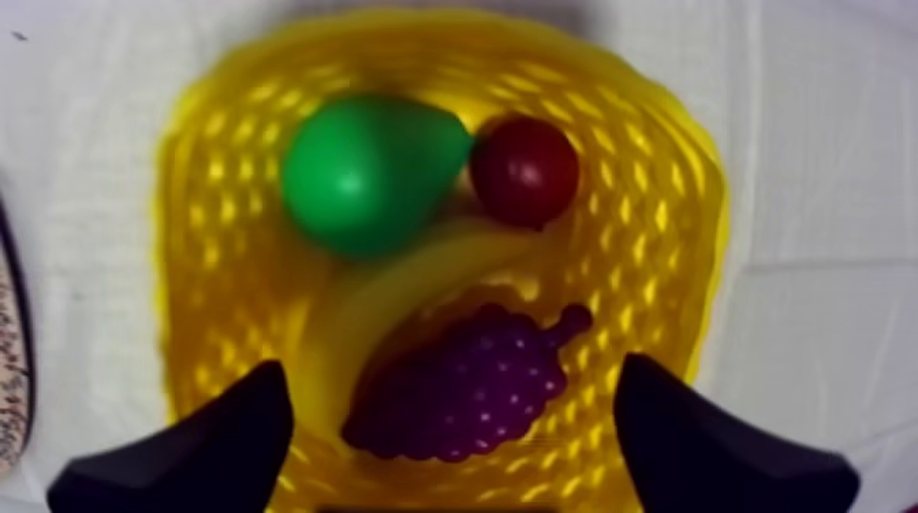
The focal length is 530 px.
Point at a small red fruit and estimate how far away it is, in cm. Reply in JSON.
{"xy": [523, 171], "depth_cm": 21.2}
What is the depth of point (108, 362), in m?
0.250
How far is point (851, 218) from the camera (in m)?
0.291
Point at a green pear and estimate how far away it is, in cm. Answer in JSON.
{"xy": [364, 171], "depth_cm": 18.7}
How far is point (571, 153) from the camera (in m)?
0.216
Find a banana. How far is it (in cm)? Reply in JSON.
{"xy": [370, 307], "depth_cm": 22.6}
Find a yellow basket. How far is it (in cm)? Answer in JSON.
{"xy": [682, 218], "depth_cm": 18.8}
